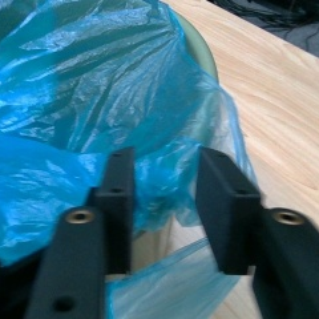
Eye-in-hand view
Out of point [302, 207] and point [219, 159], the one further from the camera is point [302, 207].
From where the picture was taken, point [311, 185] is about 0.331 m away.
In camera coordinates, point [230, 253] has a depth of 0.077 m.
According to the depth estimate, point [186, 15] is 0.547 m from the camera.
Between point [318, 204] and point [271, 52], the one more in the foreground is point [318, 204].
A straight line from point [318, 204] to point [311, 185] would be 0.022 m long.
